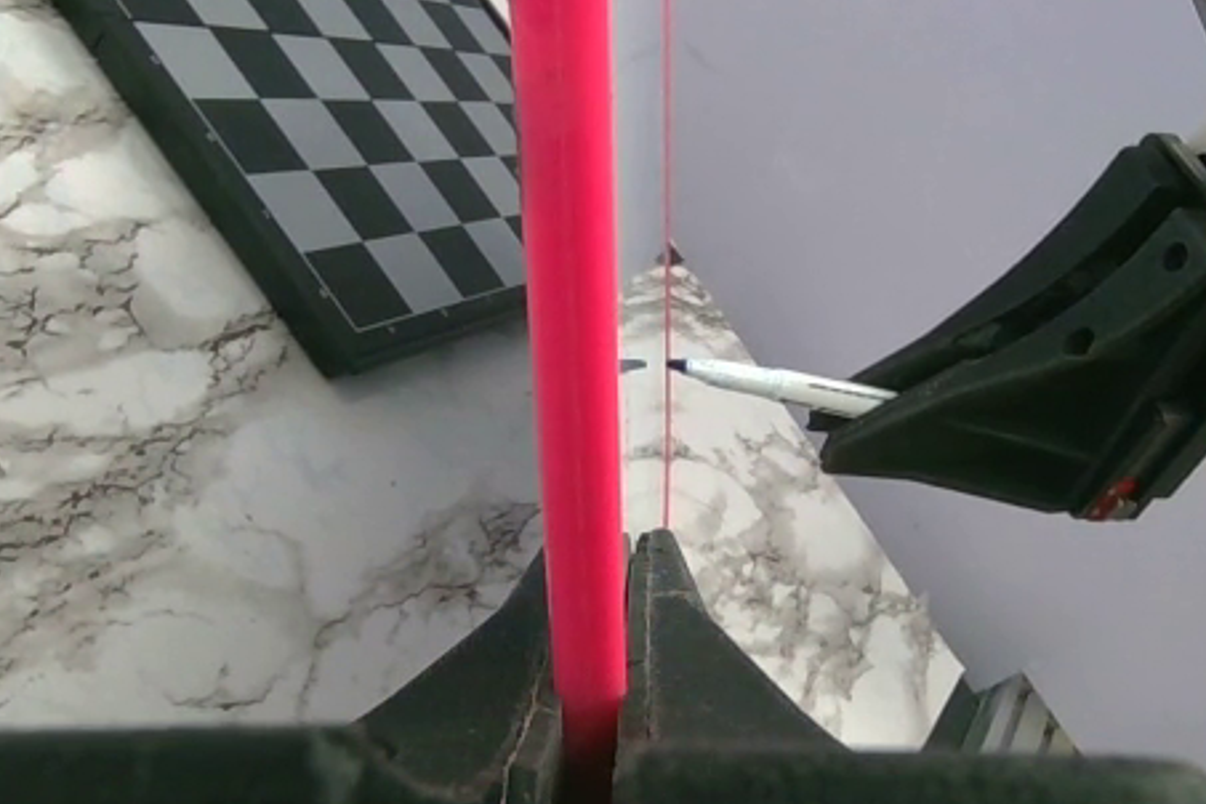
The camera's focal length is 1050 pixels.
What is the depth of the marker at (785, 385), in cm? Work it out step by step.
Real span ≈ 6.5 cm
Endpoints: (669, 360), (877, 406)
Span in pixels = sqrt((877 - 669)^2 + (406 - 360)^2) = 213 px
Depth = focal length * real span / span in pixels = 1050 * 6.5 / 213 = 32.0 cm
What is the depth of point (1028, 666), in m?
0.706
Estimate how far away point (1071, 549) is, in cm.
68.2
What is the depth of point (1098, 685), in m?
0.688
